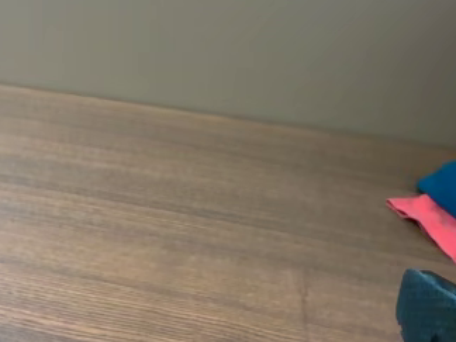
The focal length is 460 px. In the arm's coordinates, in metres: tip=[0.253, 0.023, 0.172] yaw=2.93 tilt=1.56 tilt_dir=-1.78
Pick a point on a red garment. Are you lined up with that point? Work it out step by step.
Red garment: pixel (455, 237)
Where the gripper would land if lowered vertically: below the image
Gap right in the image ~ 0.265 m
Gap up in the image ~ 0.268 m
Image right, in the arm's axes = (cos(yaw), sin(yaw)) = (cos(2.93), sin(2.93)) = (-0.978, 0.210)
Image up, in the arm's axes = (-sin(yaw), cos(yaw)) = (-0.210, -0.978)
Move = gap right * image right + gap up * image up = 0.265 * (-0.978, 0.210) + 0.268 * (-0.210, -0.978) = (-0.315, -0.206) m
New position = tip + move = (0.253, 0.023) + (-0.315, -0.206) = (-0.062, -0.183) m
Length of the move = sqrt((-0.315)**2 + (-0.206)**2) = 0.376 m
Lined up (within 0.02 m)? 0.376 >= 0.02, so no
